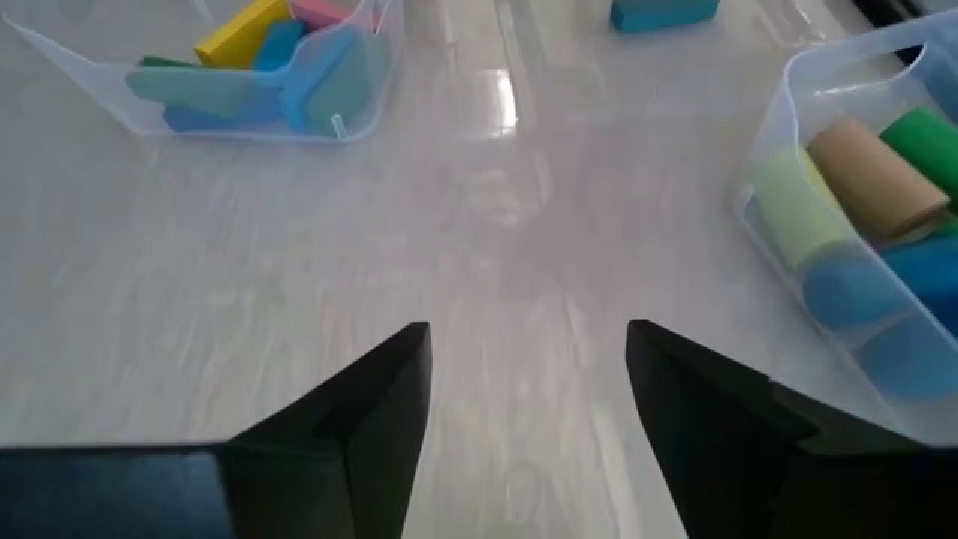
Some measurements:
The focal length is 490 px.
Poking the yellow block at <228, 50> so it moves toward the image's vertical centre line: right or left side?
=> Left
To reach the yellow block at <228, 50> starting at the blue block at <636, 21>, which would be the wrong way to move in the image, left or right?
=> Right
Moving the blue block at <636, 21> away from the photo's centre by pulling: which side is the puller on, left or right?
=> Right
